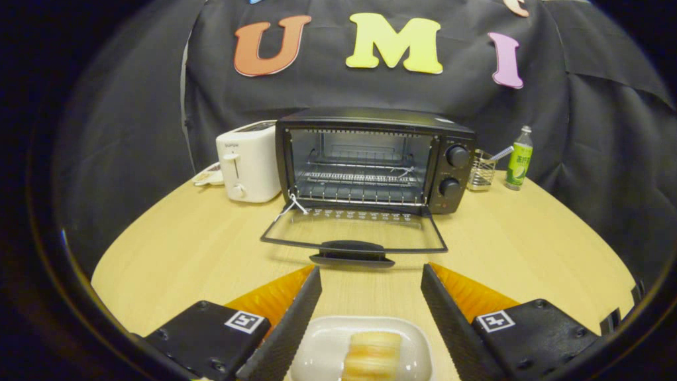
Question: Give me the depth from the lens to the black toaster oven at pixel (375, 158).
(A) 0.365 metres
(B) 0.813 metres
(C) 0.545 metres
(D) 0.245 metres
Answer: C

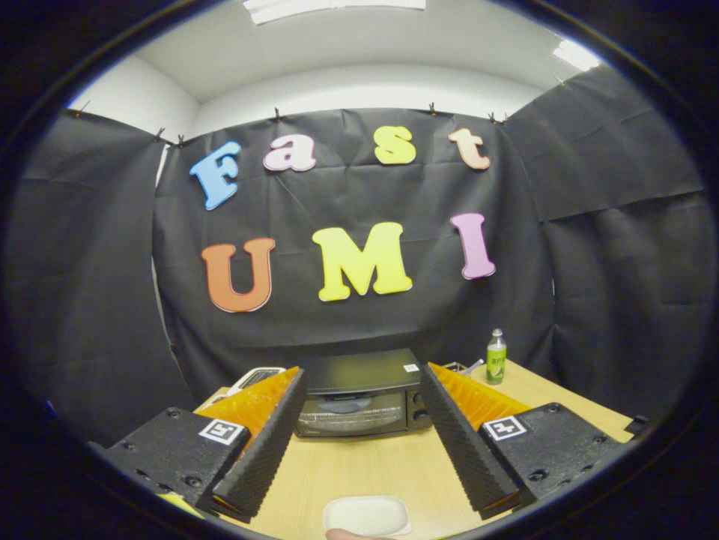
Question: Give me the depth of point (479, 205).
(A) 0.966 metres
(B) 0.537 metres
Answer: A

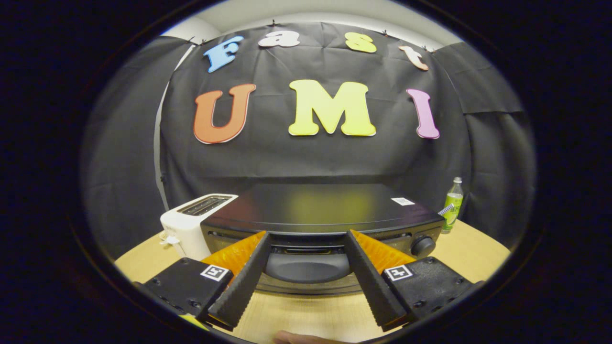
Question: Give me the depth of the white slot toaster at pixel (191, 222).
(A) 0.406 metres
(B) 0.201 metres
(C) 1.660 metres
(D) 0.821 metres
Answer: B

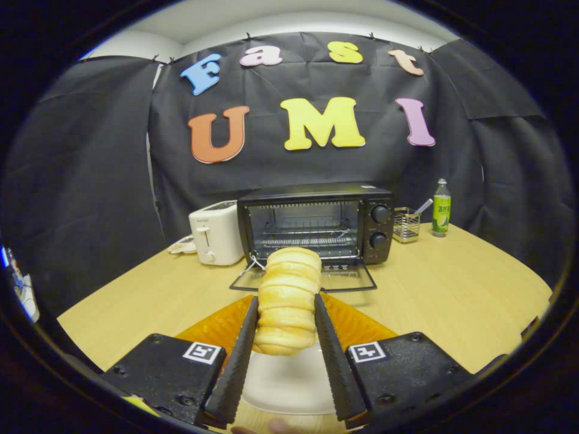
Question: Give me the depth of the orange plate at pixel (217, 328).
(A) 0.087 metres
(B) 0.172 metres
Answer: A

